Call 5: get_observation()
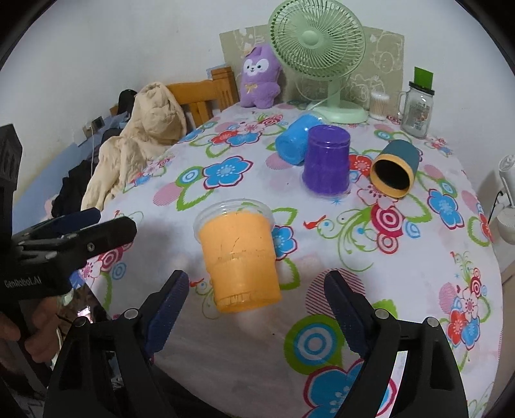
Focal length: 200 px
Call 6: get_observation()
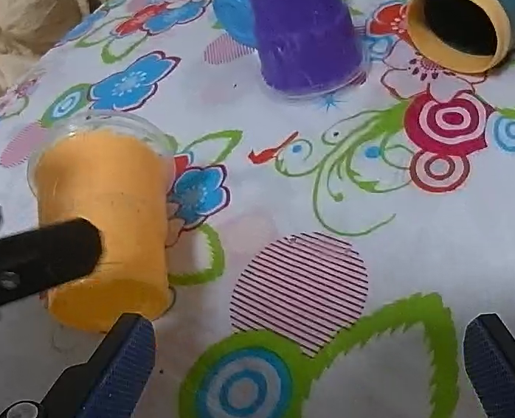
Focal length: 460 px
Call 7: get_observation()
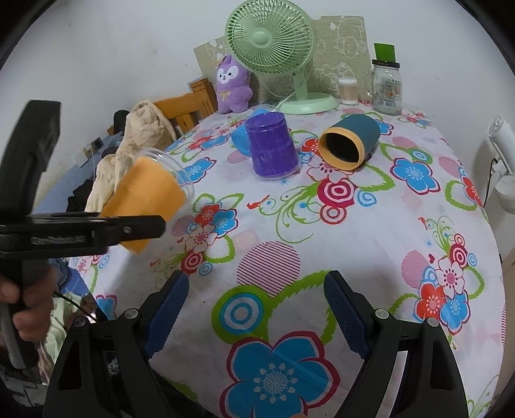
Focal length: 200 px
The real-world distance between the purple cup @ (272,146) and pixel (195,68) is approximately sixty-seven centimetres.
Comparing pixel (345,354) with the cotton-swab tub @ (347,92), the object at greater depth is the cotton-swab tub @ (347,92).
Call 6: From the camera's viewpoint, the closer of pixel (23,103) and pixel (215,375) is pixel (215,375).
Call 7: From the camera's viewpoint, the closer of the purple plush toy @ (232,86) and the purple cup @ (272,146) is the purple cup.
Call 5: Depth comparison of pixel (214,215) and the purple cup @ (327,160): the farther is the purple cup @ (327,160).
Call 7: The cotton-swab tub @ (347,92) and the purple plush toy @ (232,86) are thirty-five centimetres apart.
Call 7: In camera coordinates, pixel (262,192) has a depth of twenty-six centimetres.
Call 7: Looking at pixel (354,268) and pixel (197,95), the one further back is pixel (197,95).
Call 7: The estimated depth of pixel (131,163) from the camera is sixty-four centimetres.
